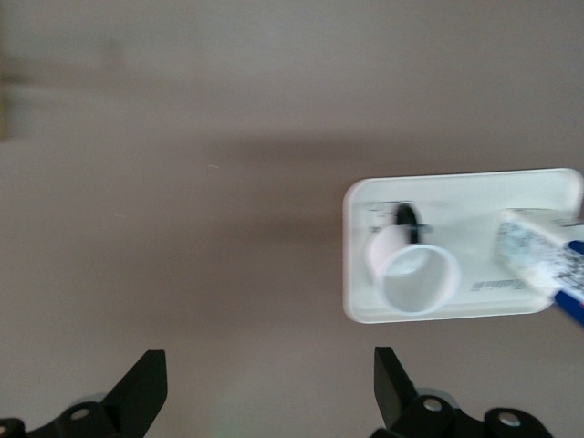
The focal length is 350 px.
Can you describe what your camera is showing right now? My two black gripper fingers are over a plain greyish-brown surface, with a white tray to the right holding a white cup-like object, something black and a white and blue item.
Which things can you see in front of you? I can see a white tray, a white cup-like object, a black item, a white item with blue parts, and my black gripper fingers.
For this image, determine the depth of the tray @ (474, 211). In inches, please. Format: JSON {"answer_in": 18.5}
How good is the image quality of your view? Slightly blurry and rather dim.
